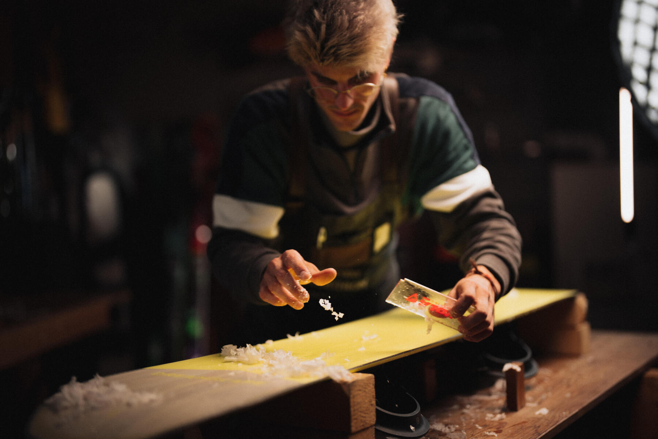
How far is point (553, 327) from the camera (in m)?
1.833
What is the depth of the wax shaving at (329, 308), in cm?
135.1
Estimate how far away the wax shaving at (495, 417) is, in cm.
124.8
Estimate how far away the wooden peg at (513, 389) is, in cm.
128.3
